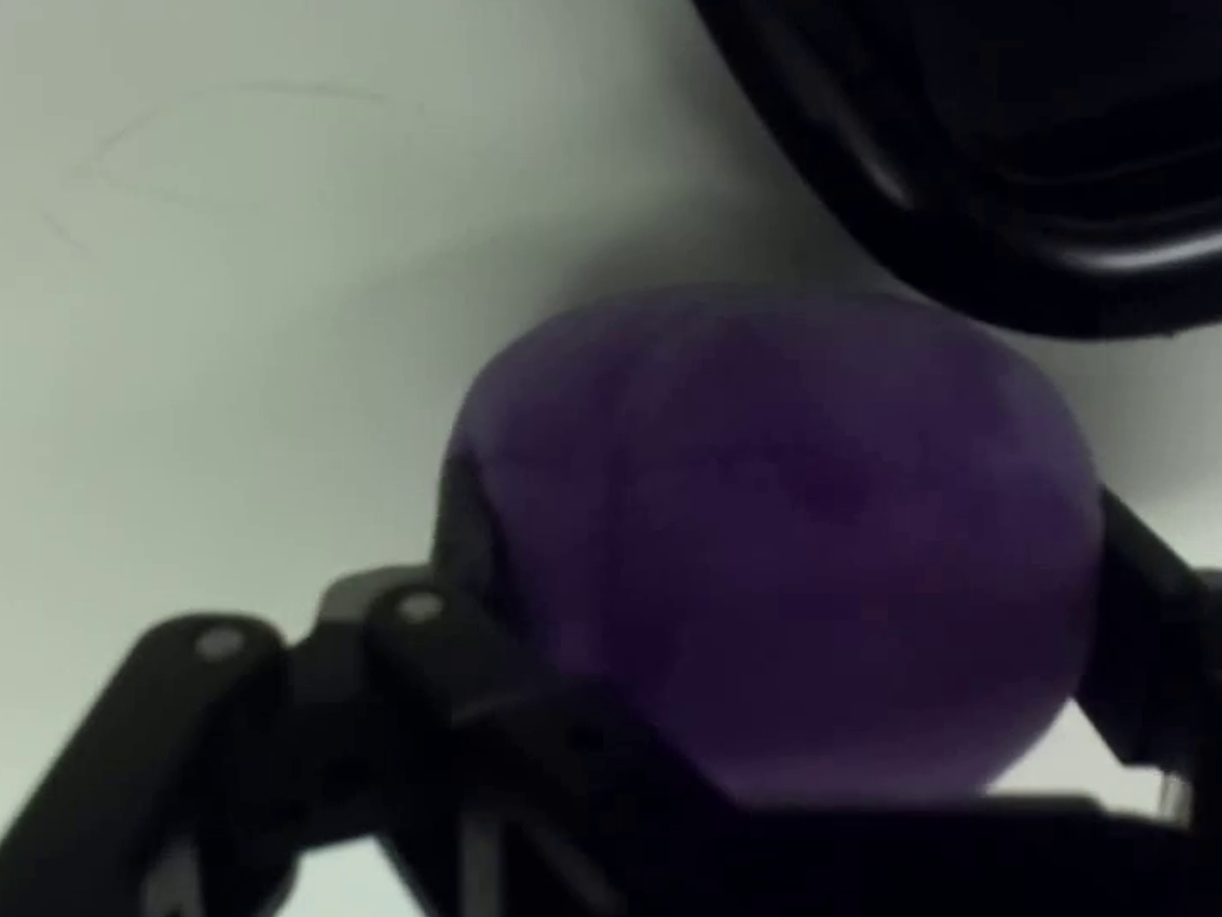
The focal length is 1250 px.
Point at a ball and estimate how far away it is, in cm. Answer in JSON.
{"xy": [781, 483], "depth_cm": 12.9}
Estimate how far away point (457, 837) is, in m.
0.10
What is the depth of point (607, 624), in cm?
12.5
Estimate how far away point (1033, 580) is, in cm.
12.9
